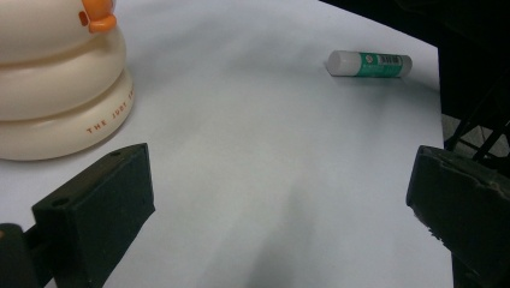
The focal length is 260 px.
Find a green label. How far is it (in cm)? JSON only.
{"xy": [381, 65], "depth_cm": 28.5}
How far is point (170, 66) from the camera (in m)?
0.24
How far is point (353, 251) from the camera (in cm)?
15.8
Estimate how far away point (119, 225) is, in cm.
6.6
